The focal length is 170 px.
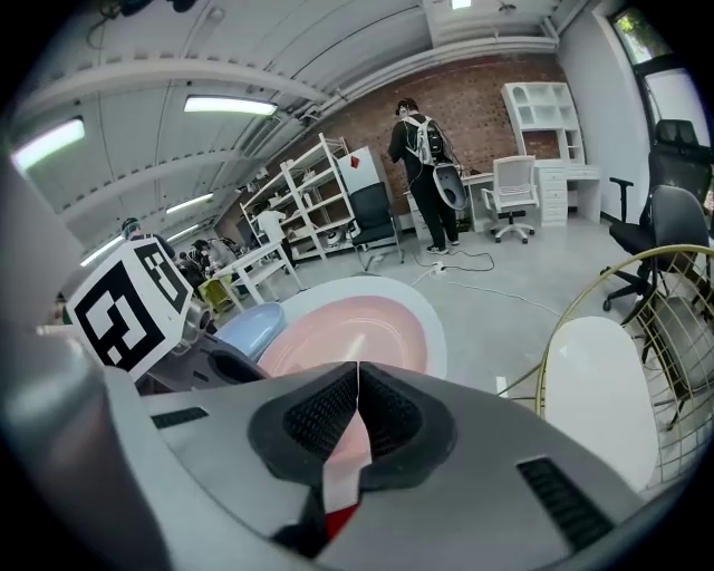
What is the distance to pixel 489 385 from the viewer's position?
0.587m

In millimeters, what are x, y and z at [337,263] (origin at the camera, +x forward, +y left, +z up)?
(2691, 367, 259)

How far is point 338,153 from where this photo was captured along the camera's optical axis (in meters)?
2.536

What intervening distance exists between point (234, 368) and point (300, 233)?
10.946 ft

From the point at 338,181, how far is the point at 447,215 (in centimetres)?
157.7

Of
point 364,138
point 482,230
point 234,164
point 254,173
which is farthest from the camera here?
point 254,173

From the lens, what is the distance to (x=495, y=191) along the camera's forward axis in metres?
1.261

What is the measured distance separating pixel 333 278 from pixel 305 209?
1473 millimetres

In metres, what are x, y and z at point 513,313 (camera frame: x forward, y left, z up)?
(0.811, -0.929, -0.207)

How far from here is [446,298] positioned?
1169mm

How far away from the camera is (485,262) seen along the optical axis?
52.03 inches

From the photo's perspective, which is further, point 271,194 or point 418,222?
point 271,194

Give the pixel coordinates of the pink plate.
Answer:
(351, 323)

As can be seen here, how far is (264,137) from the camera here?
7.125ft

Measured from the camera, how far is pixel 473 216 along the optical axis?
184.4cm

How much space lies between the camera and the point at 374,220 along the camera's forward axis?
80.67 inches

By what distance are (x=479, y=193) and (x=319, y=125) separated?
284.9 cm

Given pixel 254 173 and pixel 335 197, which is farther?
pixel 254 173
